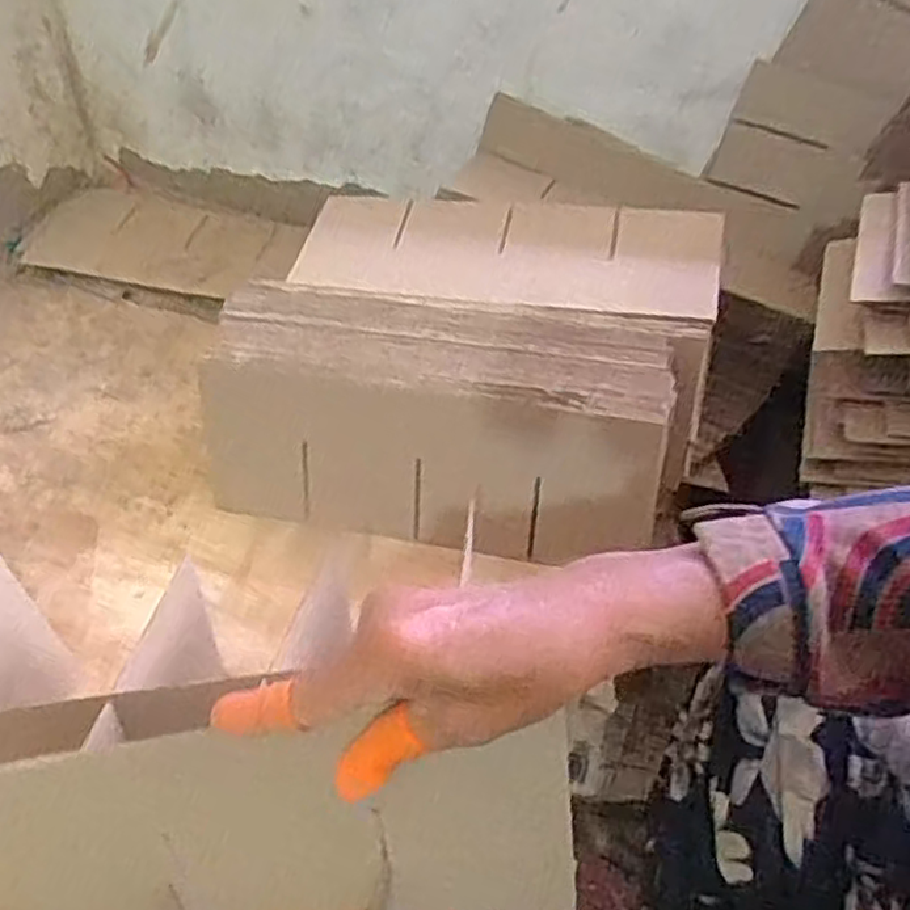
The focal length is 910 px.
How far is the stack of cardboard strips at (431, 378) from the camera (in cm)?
76.0
